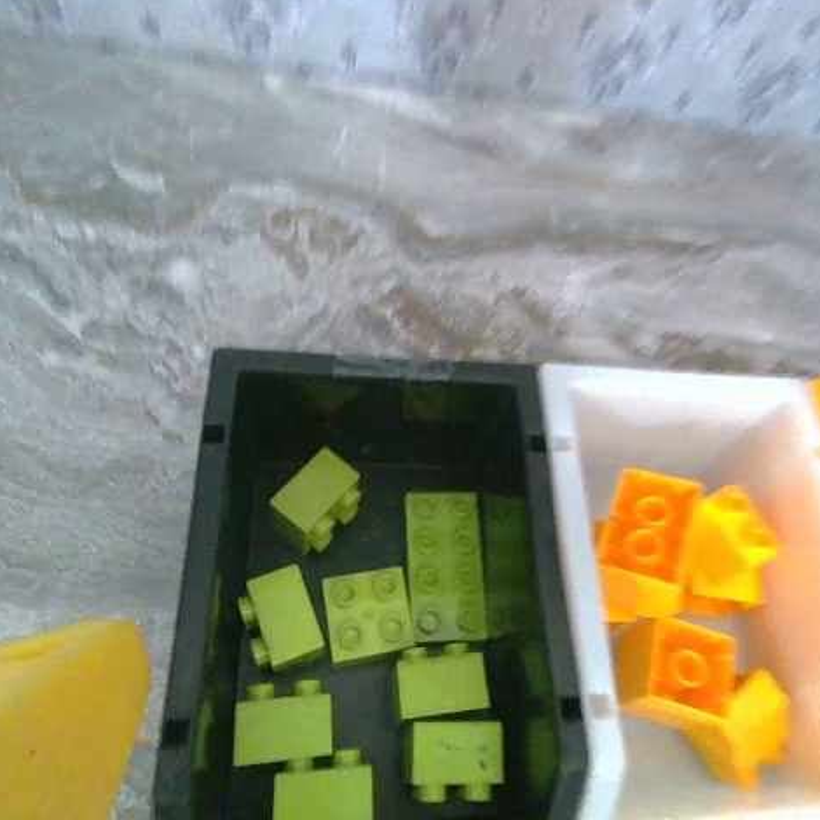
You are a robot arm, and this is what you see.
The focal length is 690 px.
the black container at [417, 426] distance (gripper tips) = 19.4cm
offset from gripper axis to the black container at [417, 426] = 2.8cm left, then 5.9cm down
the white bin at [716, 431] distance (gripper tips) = 23.2cm
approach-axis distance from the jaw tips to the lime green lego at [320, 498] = 15.7cm
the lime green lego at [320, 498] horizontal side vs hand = left
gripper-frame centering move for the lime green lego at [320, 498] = 6.5cm left, then 7.8cm down
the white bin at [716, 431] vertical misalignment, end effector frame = 6.9cm down
